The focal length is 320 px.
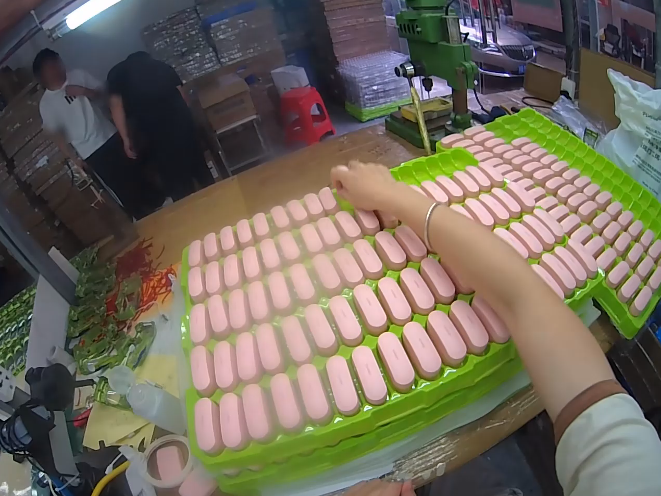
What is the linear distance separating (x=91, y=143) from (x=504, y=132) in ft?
8.117

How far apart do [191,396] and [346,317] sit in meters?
0.209

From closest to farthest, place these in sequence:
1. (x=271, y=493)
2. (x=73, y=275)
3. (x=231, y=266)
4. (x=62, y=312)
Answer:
1. (x=271, y=493)
2. (x=231, y=266)
3. (x=62, y=312)
4. (x=73, y=275)

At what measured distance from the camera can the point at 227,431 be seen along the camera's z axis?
282 millimetres

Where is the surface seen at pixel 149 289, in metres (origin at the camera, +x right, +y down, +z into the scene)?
(-0.410, 0.090, 0.645)

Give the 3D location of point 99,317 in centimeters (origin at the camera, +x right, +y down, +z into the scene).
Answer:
(-53.3, 15.7, 59.0)

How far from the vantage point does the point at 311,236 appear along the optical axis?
18.72 inches

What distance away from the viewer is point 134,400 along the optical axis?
13.51 inches

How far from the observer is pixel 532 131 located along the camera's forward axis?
68.2 centimetres

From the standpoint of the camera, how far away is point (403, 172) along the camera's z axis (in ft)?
1.899

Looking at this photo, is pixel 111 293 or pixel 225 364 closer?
pixel 225 364

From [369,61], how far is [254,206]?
2599mm

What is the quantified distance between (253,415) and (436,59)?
82.9 cm

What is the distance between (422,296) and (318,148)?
0.717 m

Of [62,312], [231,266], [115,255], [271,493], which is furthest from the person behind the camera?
[115,255]

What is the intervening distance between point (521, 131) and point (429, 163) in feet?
1.169

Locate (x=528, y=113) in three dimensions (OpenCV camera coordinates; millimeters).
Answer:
(575, -387, 731)

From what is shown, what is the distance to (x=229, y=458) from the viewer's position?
0.884 feet

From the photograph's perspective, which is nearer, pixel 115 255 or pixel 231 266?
pixel 231 266

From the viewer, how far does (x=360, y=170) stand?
1.512ft

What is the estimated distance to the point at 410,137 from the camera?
2.772 ft

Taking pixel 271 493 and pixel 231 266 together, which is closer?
pixel 271 493

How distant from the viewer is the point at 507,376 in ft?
1.093
